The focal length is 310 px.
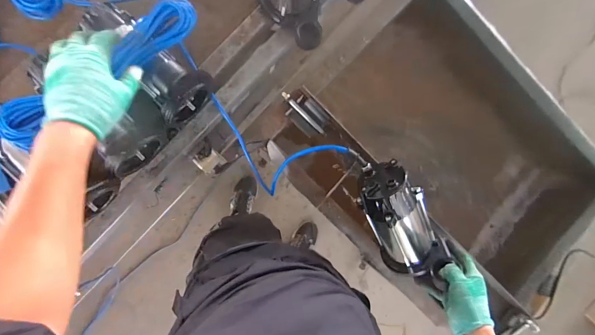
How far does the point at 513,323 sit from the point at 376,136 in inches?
29.12

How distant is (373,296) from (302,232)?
47.8 centimetres

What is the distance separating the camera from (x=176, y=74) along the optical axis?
18.71 inches

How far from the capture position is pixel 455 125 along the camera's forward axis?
99.4cm

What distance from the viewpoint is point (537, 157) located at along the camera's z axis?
0.815 metres

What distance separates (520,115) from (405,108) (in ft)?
1.204

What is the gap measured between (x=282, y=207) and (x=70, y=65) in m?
1.140

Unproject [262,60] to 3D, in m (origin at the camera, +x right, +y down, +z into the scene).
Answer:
(-0.074, -0.226, 0.650)

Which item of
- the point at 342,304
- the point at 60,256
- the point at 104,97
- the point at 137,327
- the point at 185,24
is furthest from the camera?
the point at 137,327

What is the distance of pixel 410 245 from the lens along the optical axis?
57.7cm

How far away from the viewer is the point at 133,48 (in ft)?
1.599

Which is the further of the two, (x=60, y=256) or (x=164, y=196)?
(x=164, y=196)

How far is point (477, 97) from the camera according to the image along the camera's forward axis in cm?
89.4

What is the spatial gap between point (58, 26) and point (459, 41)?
3.168 feet

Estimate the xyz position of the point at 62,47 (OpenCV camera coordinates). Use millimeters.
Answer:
(-300, -153, 387)

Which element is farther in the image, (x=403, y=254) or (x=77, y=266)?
(x=403, y=254)

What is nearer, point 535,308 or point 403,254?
point 403,254

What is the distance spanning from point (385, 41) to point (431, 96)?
242mm

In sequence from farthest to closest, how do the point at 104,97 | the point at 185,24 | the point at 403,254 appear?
the point at 403,254 → the point at 185,24 → the point at 104,97

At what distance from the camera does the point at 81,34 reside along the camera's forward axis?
0.392m

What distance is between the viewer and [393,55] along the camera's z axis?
1.050 meters

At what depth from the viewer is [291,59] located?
1.397 metres

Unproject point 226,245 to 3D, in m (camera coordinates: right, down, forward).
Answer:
(-0.143, 0.155, 0.606)
